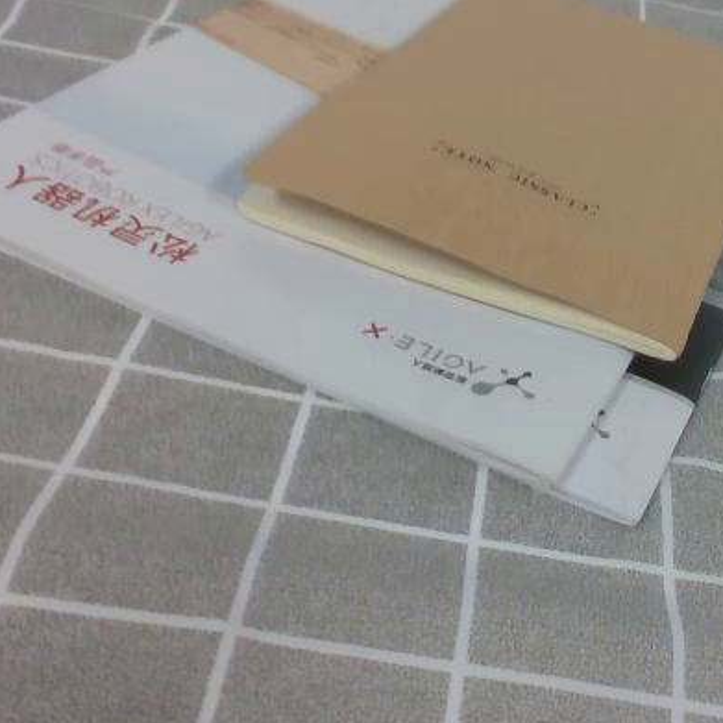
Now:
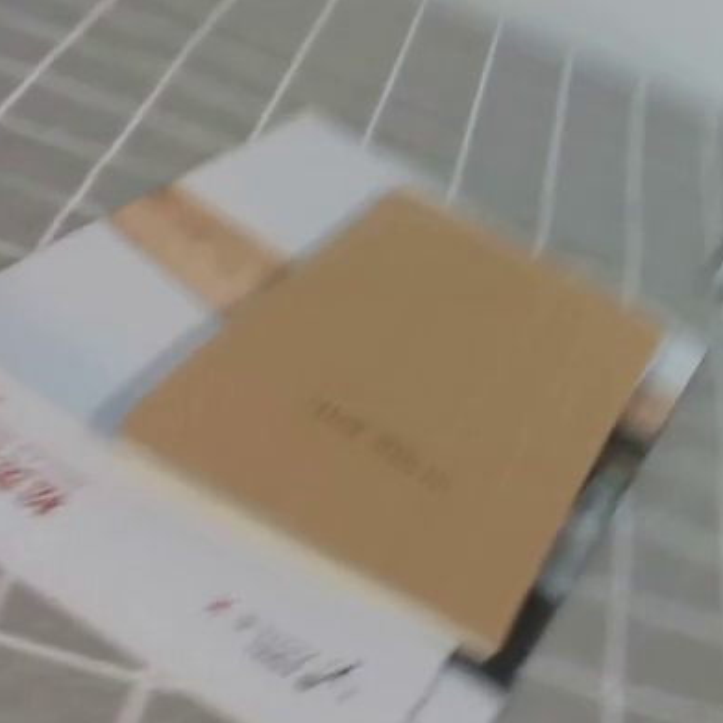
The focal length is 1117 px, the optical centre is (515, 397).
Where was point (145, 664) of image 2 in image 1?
[305, 384]
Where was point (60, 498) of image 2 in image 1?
[190, 248]
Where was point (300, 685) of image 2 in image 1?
[474, 391]
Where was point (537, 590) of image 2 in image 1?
[708, 309]
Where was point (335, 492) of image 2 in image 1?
[476, 219]
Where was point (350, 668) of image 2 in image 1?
[525, 375]
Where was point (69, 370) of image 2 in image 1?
[180, 145]
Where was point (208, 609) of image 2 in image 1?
[364, 333]
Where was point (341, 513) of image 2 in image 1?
[486, 236]
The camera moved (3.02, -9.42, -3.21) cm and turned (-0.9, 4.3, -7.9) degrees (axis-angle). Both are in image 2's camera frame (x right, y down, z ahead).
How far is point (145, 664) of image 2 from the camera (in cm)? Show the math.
Match in image 1: (305, 384)
Lens distortion: small
Corrected for the turn = (305, 384) rotated by (0.9, -4.3, 7.9) degrees = (222, 331)
Disparity in y = 331 - 664 = -333 px
Pixels from centre = 331 - 397 = -66 px
Depth = (focal length * move down - pixels from centre * move ahead) / disparity = (1117 * (-9.42) - (-66) * (-3.21)) / (-333) = (-10522.14 - 211.86) / (-333) = -10734 / (-333) = 32.2 cm
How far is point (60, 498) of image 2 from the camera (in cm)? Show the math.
Match in image 1: (190, 248)
Lens distortion: small
Corrected for the turn = (190, 248) rotated by (0.9, -4.3, 7.9) degrees = (122, 176)
Disparity in y = 176 - 498 = -322 px
Pixels from centre = 176 - 397 = -221 px
Depth = (focal length * move down - pixels from centre * move ahead) / disparity = (1117 * (-9.42) - (-221) * (-3.21)) / (-322) = (-10522.14 - 709.41) / (-322) = -11231.55 / (-322) = 34.9 cm
